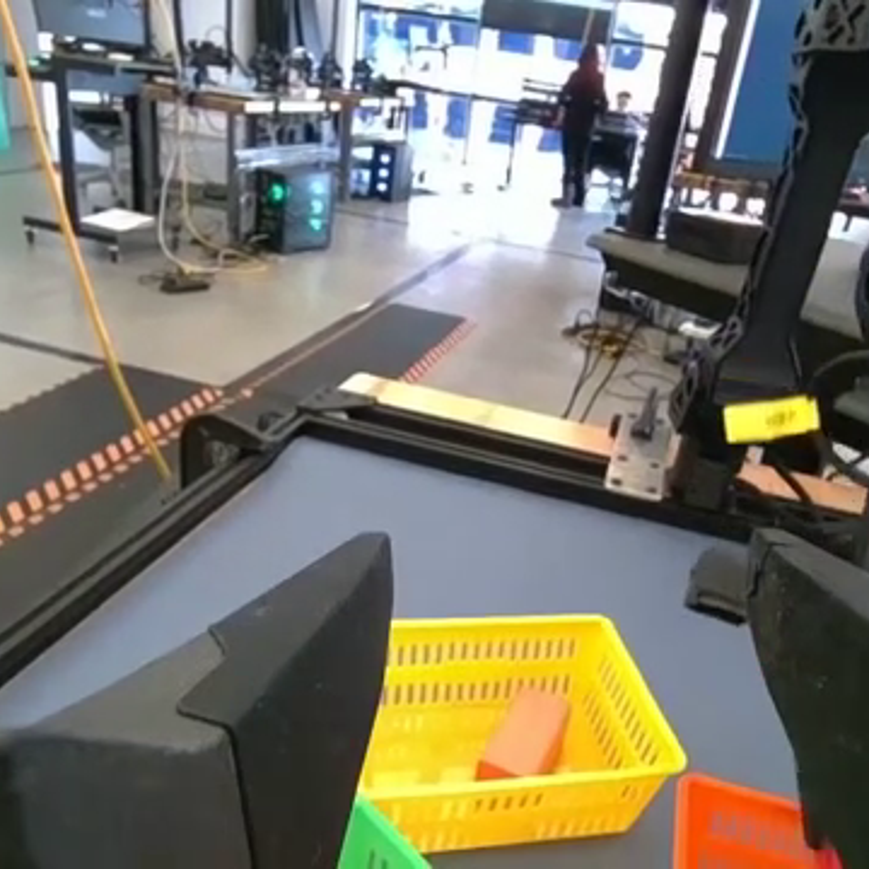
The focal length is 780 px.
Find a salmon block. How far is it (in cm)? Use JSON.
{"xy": [525, 730], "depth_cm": 39.6}
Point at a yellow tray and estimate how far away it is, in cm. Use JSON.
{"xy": [438, 665], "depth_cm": 43.3}
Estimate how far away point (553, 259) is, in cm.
519.2
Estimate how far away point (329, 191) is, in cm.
477.9
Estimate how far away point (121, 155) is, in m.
4.72
